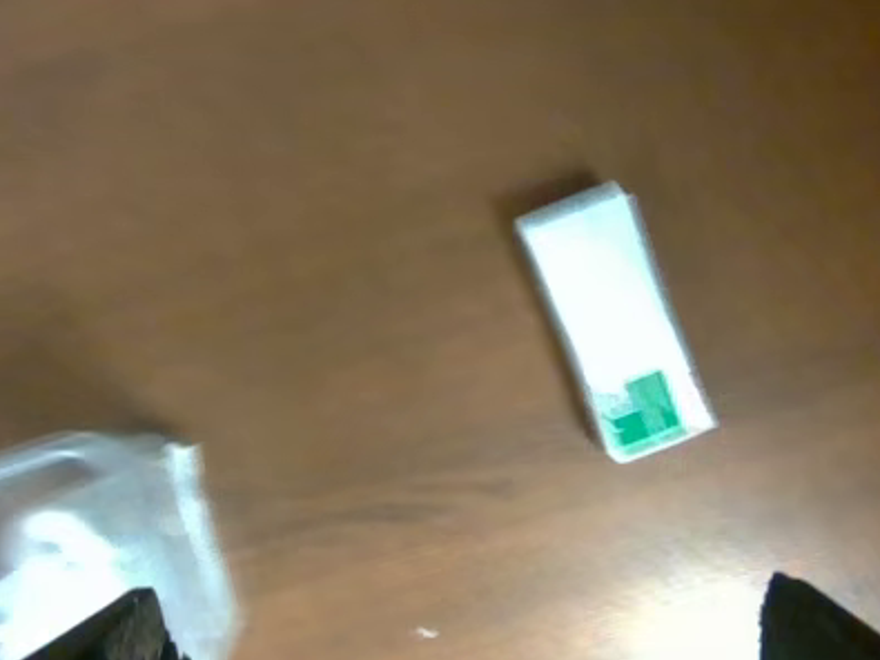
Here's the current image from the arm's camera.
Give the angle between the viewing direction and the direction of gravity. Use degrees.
3

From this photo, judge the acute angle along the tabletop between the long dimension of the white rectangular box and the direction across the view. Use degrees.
69

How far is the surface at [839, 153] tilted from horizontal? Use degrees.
0

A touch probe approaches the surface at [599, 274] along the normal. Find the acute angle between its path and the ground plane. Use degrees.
87

